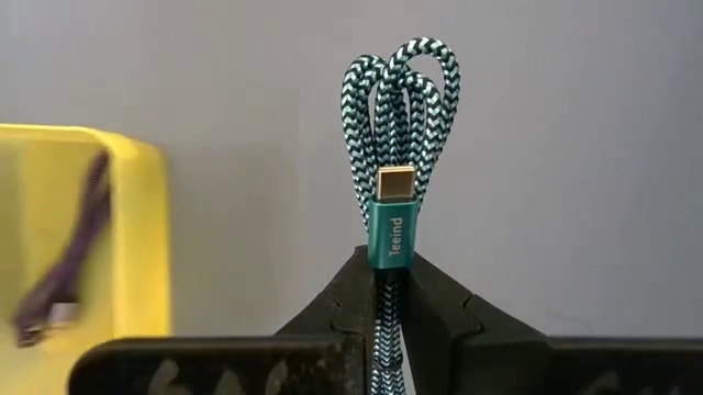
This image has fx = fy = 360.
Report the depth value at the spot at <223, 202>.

27.7 cm, roughly.

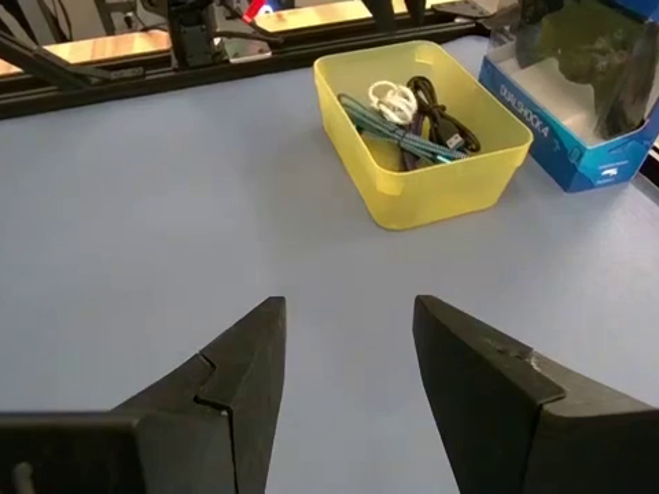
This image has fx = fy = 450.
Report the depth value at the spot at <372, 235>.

35.4 cm, roughly.

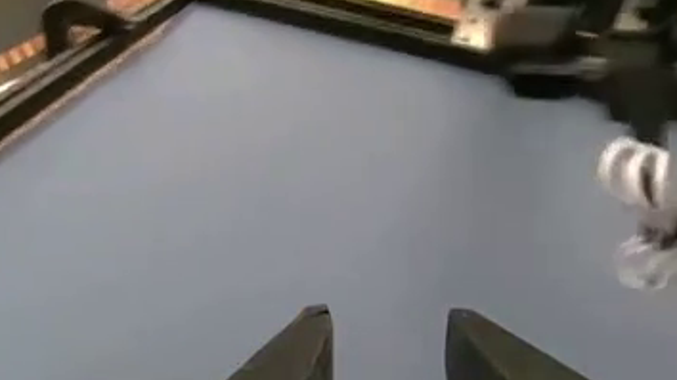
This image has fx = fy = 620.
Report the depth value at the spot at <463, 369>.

9.2 cm, roughly.

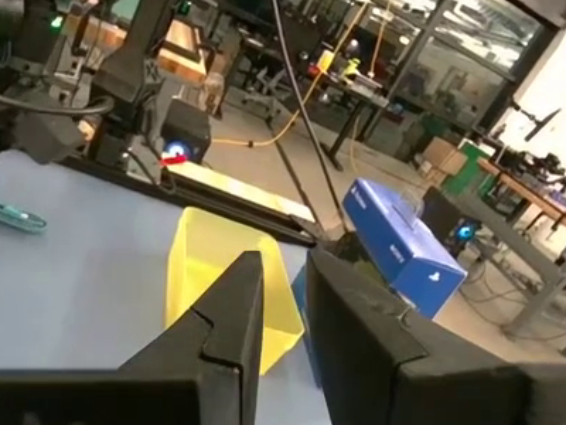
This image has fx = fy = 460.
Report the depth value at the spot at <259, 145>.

364.4 cm, roughly.

